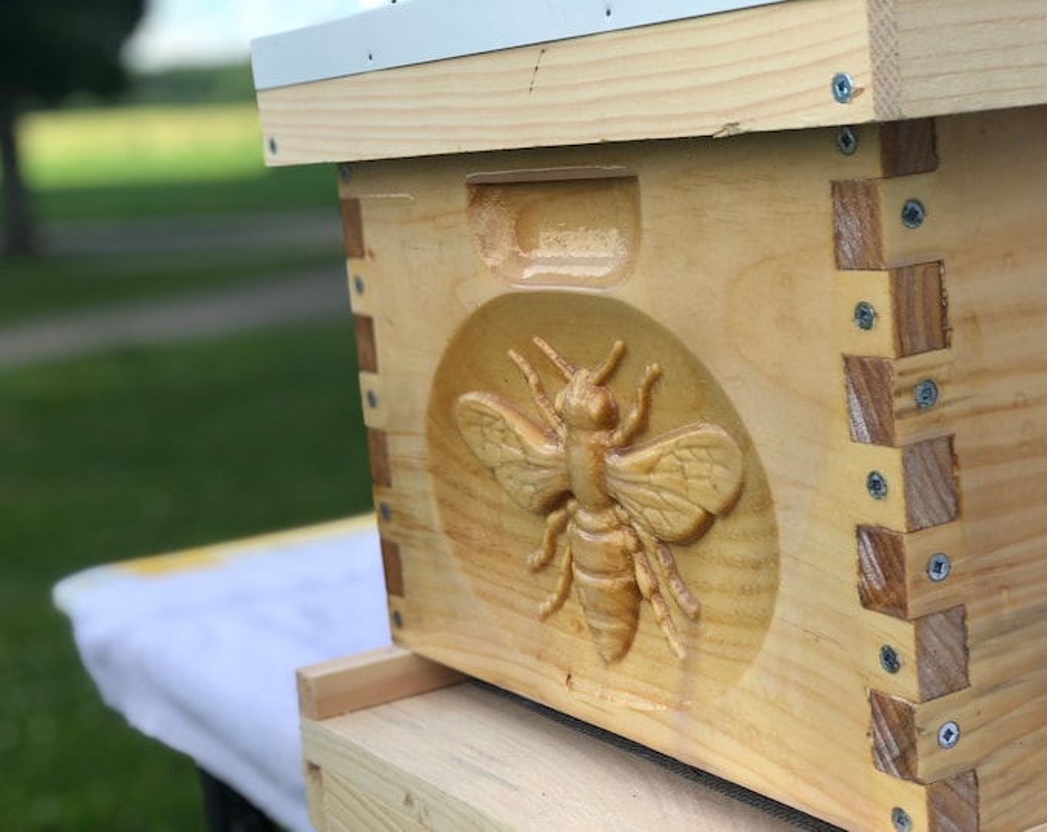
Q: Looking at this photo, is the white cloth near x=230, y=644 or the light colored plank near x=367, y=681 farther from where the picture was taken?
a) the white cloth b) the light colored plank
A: a
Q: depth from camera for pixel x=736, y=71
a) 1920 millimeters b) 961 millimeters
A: b
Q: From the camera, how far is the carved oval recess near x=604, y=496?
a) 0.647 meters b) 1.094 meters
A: b
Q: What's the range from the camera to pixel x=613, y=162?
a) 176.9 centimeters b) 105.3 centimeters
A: b
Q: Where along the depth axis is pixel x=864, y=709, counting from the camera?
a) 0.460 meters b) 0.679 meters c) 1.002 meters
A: c
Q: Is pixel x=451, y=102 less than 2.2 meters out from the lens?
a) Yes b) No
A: a
